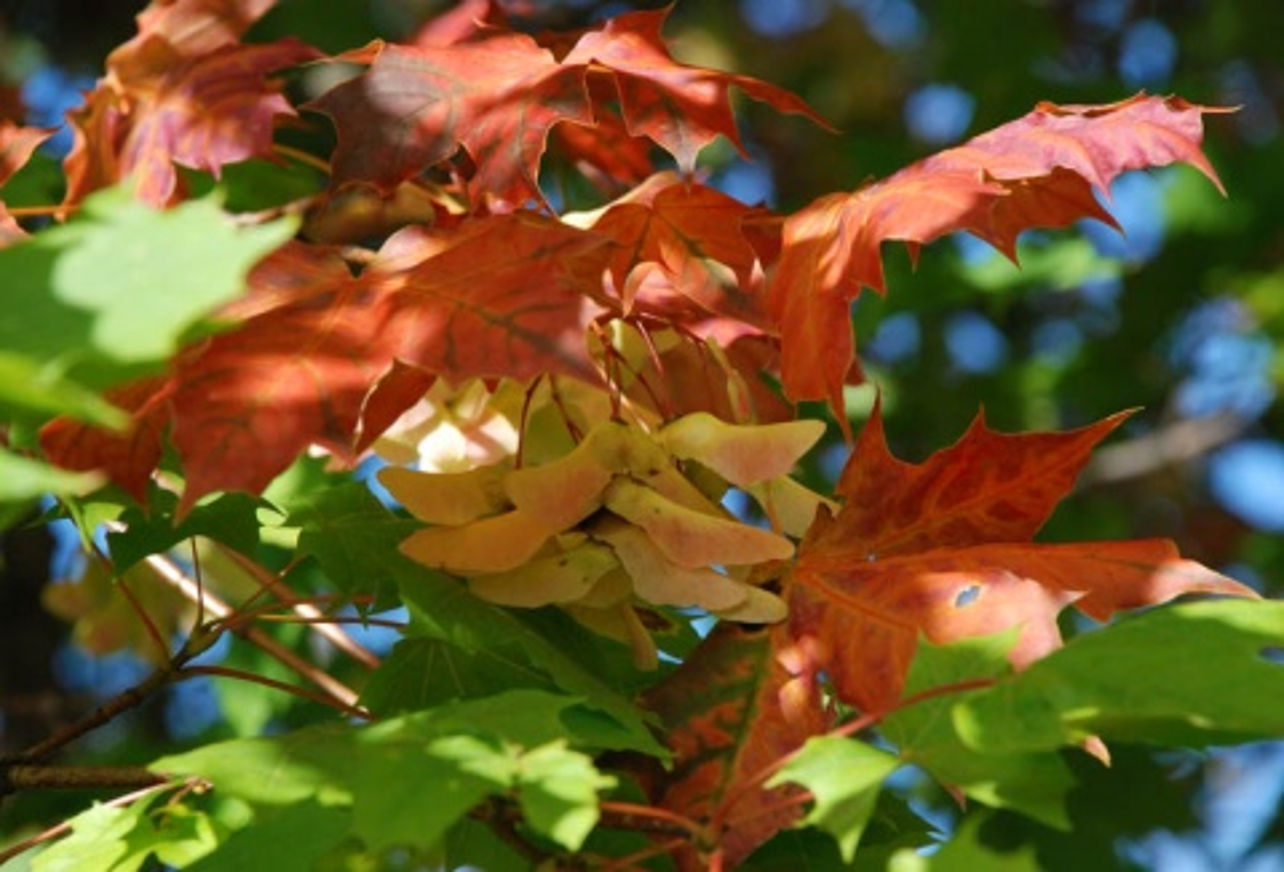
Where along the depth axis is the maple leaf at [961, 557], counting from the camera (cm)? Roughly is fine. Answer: Approximately 70 centimeters.
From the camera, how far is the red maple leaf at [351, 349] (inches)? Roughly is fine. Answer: Approximately 26 inches.
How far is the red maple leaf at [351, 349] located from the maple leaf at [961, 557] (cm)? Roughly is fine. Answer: Approximately 15 centimeters.
